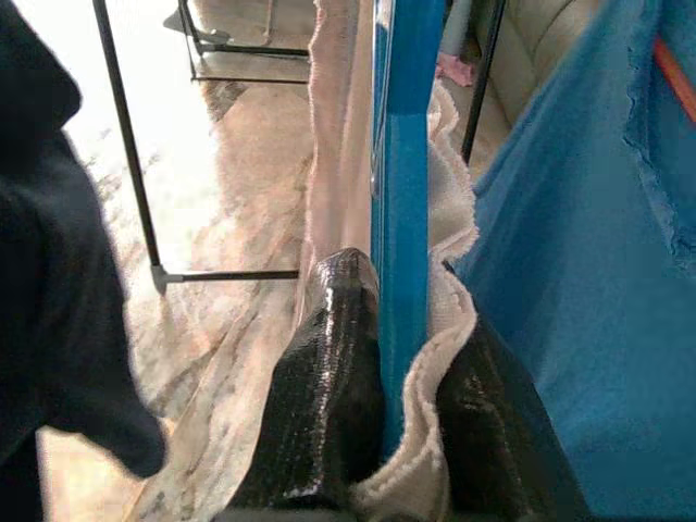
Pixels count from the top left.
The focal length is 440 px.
point (157, 394) z-depth (inches): 29.3
point (429, 39)–point (170, 377) distance (inches): 31.7
depth reading for point (429, 39) (inches): 2.5
lens-to-point (201, 311) distance (inches): 32.8
point (404, 344)/point (170, 377) farther from lens: point (170, 377)
range to point (196, 298) (inches): 33.3
point (361, 295) depth estimate (inches): 2.7
distance point (157, 394) to point (201, 311) (inches): 6.4
